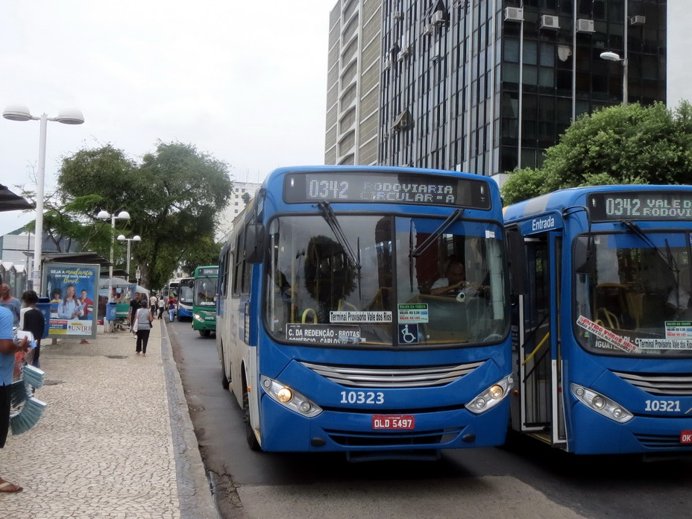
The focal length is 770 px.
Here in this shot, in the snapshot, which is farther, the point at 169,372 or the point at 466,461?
the point at 169,372

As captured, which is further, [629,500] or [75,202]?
[75,202]

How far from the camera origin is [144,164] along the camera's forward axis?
54.4 metres

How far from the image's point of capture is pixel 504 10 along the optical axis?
39985 mm

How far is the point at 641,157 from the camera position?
2075cm

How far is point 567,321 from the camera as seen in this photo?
23.8 ft

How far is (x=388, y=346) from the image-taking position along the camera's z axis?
6.66 metres

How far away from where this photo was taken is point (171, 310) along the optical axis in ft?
191

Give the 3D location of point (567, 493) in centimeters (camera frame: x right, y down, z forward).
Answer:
(202, 214, 704)

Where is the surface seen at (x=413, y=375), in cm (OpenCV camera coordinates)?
(58, 100, 665)

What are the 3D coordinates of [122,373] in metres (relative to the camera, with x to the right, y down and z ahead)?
(-4.70, 2.40, 16.23)

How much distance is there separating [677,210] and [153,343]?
72.7 feet

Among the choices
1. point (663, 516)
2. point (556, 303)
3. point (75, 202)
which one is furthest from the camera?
point (75, 202)

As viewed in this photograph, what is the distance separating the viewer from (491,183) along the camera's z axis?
748cm

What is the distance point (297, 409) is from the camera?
6.59m

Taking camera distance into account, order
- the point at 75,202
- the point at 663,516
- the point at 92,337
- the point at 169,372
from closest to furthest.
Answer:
the point at 663,516
the point at 169,372
the point at 92,337
the point at 75,202

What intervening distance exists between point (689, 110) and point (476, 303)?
16528 mm

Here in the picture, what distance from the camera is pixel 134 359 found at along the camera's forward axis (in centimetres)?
1990

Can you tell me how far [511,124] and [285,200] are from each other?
34.6 metres

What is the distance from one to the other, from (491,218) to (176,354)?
18.0 meters

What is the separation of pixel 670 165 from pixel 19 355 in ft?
57.8

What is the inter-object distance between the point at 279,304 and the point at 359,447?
1.42 meters

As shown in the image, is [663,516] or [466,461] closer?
[663,516]
